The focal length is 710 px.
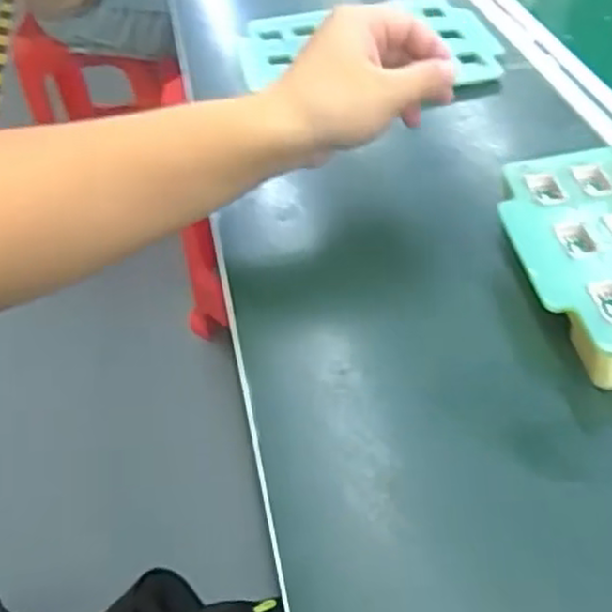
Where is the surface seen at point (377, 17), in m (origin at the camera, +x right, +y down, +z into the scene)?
(0.048, -0.181, 0.462)

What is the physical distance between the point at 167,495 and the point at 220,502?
2.62 inches

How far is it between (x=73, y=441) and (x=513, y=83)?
26.90 inches

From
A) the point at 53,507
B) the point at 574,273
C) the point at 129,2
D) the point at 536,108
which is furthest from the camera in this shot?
the point at 129,2

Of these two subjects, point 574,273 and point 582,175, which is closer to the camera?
point 574,273

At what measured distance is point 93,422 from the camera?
956 mm

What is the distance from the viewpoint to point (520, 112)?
1.918 feet

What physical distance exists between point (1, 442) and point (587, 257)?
0.787 metres

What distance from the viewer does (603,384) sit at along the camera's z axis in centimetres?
35.0

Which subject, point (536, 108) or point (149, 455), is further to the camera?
point (149, 455)

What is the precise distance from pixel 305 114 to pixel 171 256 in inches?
21.17

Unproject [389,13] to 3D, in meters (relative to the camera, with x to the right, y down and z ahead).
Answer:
(0.056, -0.184, 0.463)

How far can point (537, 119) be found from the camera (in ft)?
1.881

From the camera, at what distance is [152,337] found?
3.147ft

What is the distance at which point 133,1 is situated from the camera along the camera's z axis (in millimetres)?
1464

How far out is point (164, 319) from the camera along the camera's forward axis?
956mm

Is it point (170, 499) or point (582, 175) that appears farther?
point (170, 499)

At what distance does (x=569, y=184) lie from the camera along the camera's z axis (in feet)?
1.445

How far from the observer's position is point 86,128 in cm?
43.6

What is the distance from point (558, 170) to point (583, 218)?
49 millimetres

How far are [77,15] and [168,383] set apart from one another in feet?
2.888

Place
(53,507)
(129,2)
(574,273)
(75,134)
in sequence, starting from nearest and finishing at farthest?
(574,273) → (75,134) → (53,507) → (129,2)

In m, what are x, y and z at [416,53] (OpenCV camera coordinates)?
(0.075, -0.165, 0.476)
